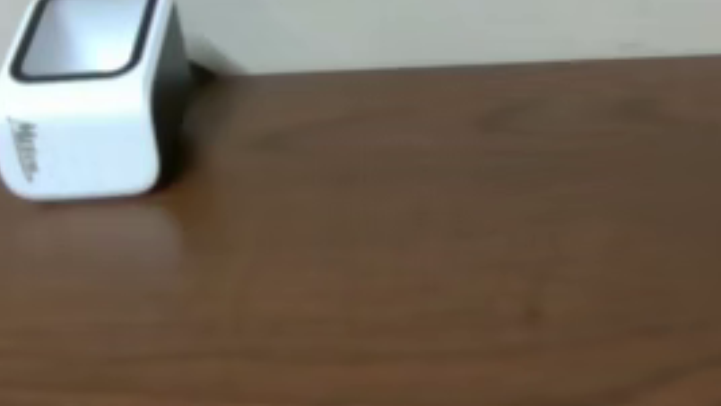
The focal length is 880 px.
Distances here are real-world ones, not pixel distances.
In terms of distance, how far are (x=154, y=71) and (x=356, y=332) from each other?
0.198m

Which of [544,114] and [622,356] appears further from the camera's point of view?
[544,114]

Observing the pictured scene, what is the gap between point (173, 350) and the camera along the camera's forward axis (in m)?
0.389

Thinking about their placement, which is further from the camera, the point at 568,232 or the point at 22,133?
the point at 22,133

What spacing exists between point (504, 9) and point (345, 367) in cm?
31.8

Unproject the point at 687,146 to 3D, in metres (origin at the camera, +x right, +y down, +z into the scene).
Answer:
(0.190, -0.033, 0.486)

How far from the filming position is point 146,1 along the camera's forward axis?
1.730 ft

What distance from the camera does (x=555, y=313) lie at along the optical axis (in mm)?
377

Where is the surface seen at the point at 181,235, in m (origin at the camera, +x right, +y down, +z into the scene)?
(-0.090, 0.017, 0.468)

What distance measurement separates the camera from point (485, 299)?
0.390 m

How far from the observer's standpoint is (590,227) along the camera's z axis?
428 mm

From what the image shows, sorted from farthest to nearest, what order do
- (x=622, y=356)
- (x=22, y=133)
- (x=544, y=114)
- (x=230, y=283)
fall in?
(x=544, y=114), (x=22, y=133), (x=230, y=283), (x=622, y=356)

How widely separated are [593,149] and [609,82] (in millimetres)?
97

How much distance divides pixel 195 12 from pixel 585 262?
0.345 m

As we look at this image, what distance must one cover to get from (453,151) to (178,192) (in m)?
0.156

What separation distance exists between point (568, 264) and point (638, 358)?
0.230 ft

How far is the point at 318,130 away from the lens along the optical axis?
552 millimetres

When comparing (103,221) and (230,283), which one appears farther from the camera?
(103,221)

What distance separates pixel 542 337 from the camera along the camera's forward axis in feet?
1.194

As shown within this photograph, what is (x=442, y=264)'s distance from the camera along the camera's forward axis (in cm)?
41.7

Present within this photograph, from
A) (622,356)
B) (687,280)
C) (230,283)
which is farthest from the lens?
(230,283)

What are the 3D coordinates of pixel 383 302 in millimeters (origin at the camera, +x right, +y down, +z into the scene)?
(12, 45, 398)

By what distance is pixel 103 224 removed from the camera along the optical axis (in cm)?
48.4
